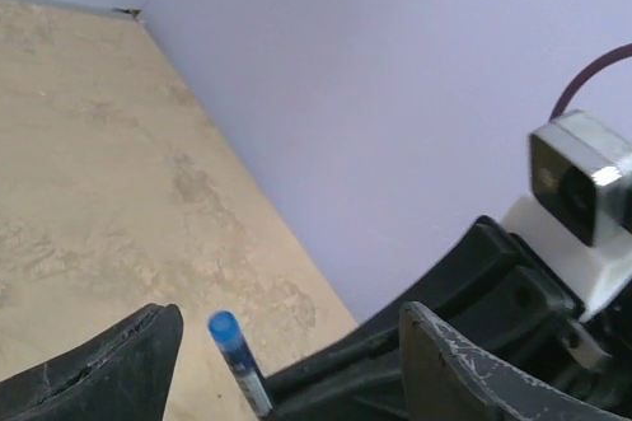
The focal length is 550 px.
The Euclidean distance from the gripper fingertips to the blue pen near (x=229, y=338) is 3.7 centimetres.
